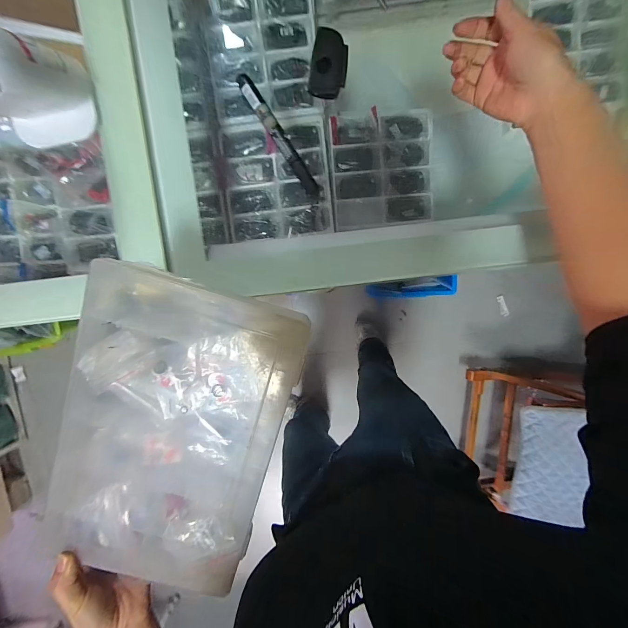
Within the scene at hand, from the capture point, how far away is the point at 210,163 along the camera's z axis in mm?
492

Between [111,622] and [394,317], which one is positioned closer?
[111,622]

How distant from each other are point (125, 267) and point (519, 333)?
137.4 cm

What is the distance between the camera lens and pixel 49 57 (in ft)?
0.932

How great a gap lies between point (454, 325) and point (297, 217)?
1017 millimetres

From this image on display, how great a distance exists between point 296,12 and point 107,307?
0.538 metres

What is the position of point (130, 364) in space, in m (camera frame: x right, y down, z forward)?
(-0.146, 0.041, 0.240)

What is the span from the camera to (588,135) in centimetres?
24.7

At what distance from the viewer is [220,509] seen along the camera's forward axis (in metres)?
0.264

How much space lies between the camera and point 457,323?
1.268 meters

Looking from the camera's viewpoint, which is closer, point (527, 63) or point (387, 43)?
point (527, 63)

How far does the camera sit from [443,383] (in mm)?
1313

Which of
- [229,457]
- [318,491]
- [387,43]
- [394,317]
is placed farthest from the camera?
[394,317]

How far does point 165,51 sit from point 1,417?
1.601 meters

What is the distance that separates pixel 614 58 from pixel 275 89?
600 millimetres

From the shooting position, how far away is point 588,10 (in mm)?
515

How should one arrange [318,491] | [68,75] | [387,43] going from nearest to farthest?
[68,75] < [318,491] < [387,43]

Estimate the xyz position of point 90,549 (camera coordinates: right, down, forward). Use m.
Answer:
(-0.198, 0.208, 0.265)

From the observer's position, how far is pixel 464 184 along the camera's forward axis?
59.0 centimetres

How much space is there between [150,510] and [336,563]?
0.287 m

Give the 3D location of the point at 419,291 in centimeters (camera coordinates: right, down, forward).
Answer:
(37.1, -7.9, 105.1)

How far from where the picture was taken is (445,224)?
0.361 meters

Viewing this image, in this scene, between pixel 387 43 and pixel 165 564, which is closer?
pixel 165 564
